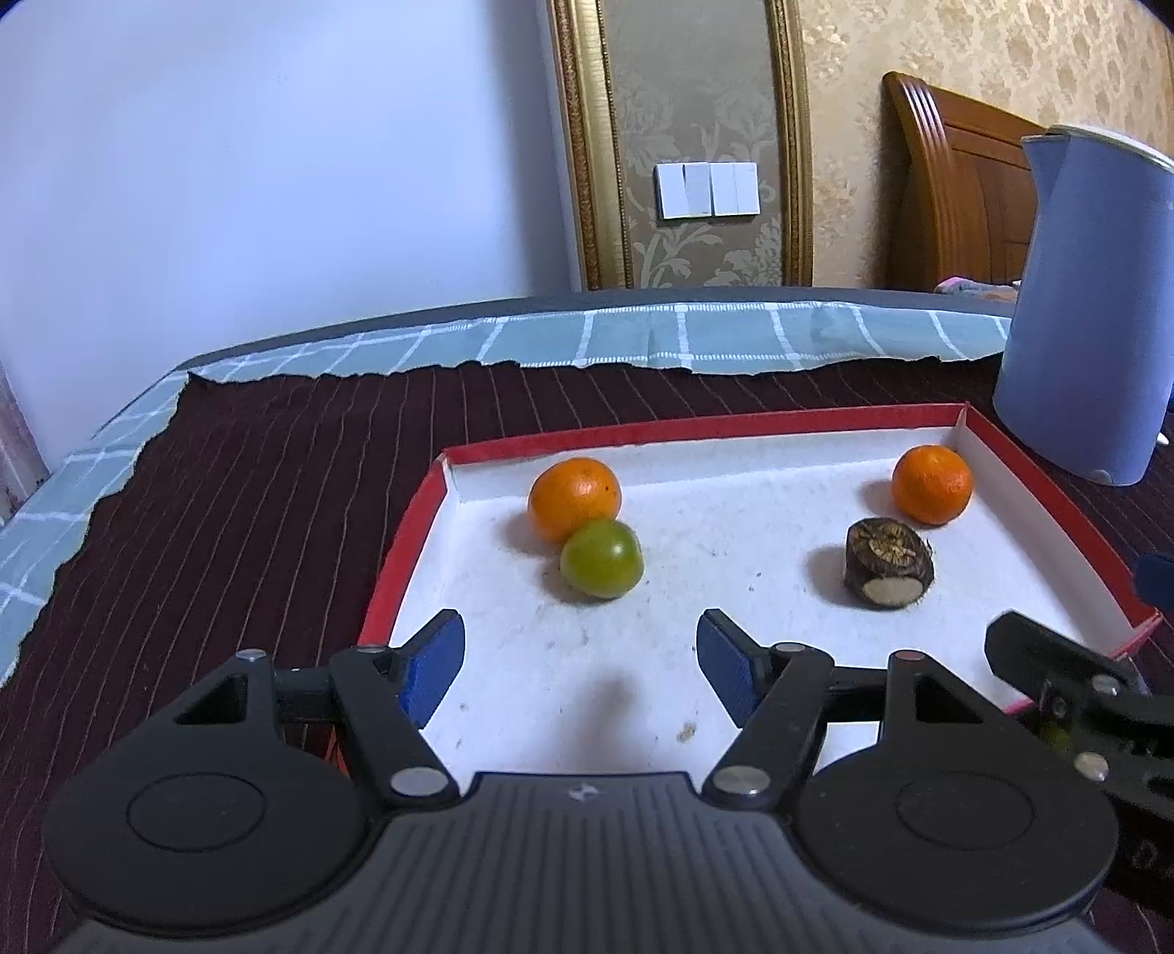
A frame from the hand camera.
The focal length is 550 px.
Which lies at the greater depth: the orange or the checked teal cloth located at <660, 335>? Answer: the checked teal cloth
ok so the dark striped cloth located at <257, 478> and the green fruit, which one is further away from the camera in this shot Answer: the dark striped cloth
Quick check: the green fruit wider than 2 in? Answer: no
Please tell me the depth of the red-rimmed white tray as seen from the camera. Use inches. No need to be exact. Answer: 9 in
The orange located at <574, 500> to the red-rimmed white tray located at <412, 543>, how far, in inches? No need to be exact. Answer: 3 in
